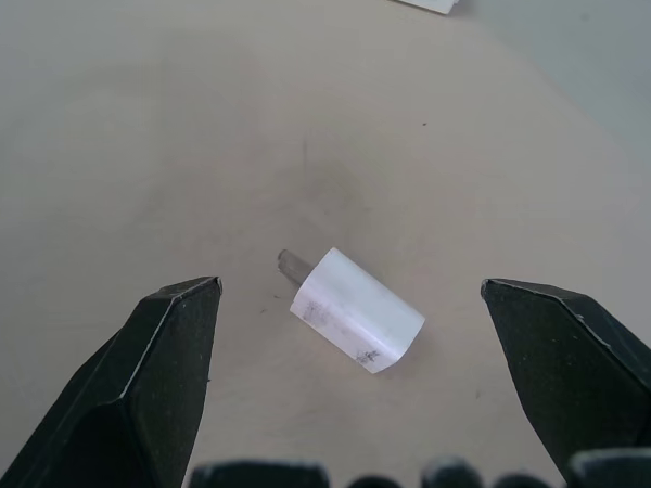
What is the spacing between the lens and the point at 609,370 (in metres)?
0.063

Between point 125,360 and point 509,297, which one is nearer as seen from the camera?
point 125,360

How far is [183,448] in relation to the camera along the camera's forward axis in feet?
0.240

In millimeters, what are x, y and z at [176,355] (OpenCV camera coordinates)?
(-25, 19, 72)

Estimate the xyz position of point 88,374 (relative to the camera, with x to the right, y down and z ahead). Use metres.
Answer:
(-0.034, 0.019, 0.061)

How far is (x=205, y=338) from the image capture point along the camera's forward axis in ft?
0.301

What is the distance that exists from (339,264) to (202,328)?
86 millimetres

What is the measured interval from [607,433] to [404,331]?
10.0 cm

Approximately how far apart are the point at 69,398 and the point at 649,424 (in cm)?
8.0

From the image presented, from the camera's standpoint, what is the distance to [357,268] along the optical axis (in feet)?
0.564

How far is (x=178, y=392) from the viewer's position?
7.2 cm

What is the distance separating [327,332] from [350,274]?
25 millimetres

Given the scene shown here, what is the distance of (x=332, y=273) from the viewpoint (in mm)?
166

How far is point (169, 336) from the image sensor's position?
0.070 metres

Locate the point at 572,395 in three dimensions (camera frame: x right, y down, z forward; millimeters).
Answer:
(41, 25, 71)

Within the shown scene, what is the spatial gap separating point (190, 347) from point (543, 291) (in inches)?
2.66

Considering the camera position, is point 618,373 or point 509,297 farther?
point 509,297

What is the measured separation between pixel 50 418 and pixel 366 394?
133 millimetres

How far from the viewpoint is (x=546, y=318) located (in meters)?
0.077

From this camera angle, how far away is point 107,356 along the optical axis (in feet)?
0.207
